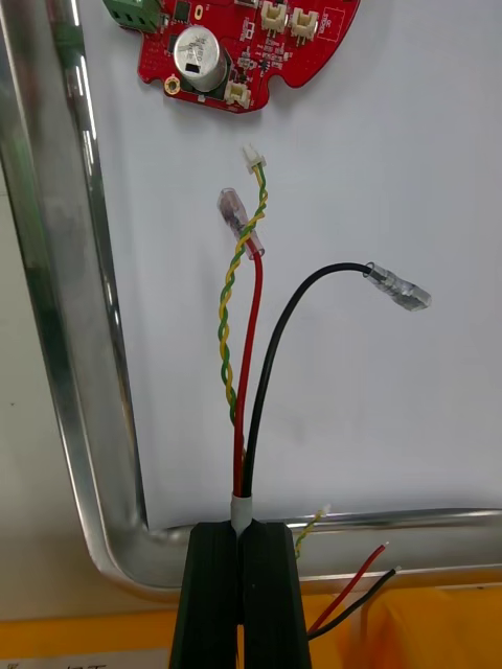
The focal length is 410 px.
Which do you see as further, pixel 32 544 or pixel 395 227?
pixel 32 544

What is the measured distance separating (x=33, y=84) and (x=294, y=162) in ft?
0.322

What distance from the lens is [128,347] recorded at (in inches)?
7.53

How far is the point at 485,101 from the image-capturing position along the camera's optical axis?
0.163m

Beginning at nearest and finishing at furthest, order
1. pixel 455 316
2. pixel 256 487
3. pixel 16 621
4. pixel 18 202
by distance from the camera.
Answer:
pixel 18 202 < pixel 455 316 < pixel 256 487 < pixel 16 621

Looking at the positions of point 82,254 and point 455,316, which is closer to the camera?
point 82,254

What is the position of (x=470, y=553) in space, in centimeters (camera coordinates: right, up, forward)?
(11.5, -11.1, 20.6)

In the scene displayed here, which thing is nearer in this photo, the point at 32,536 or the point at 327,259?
the point at 327,259

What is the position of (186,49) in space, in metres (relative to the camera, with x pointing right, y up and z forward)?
(-0.018, 0.095, 0.136)

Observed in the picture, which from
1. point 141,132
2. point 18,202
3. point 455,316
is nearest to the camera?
point 18,202

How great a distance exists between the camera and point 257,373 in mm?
196

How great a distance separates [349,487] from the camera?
217 mm

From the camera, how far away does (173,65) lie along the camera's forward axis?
0.154 meters

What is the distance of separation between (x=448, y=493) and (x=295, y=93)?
0.688 feet

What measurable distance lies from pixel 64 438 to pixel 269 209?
0.129 metres

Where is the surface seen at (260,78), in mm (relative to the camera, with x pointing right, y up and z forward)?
(7, 93, 150)

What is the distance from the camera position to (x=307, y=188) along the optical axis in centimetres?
17.2

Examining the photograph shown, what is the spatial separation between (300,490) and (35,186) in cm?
18.5

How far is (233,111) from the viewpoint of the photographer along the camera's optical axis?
0.157 metres

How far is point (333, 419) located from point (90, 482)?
116 millimetres

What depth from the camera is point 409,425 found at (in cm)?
20.7

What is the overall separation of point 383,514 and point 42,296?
7.84 inches

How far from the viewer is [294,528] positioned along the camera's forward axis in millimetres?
219
